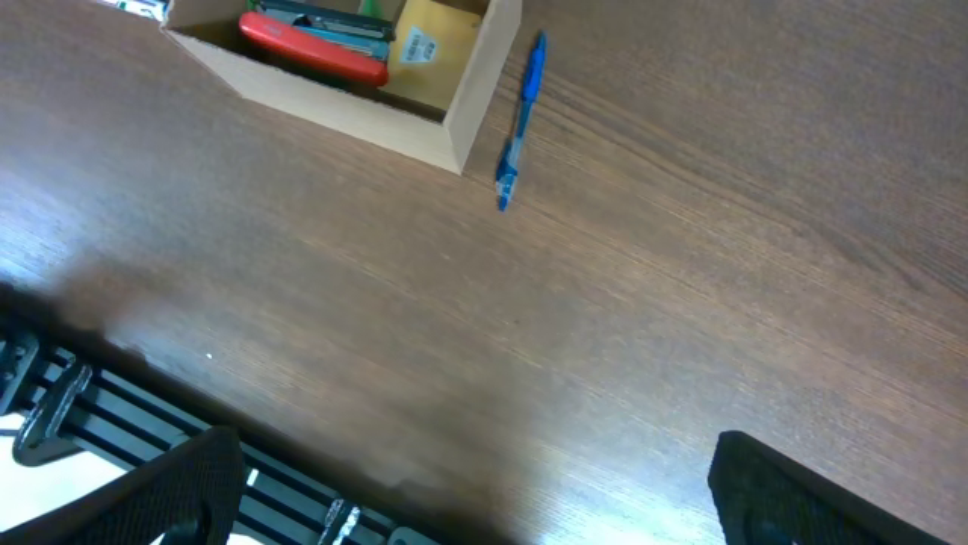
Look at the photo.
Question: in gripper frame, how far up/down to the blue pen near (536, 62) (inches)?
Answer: 2.4 inches up

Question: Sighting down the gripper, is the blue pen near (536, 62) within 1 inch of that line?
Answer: No

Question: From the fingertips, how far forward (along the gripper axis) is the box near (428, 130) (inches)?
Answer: 9.6 inches

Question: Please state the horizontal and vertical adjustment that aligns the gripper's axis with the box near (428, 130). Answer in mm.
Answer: 34 millimeters to the left, 23 millimeters up

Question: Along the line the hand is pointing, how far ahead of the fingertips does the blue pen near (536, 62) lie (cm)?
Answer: 34.6 centimeters

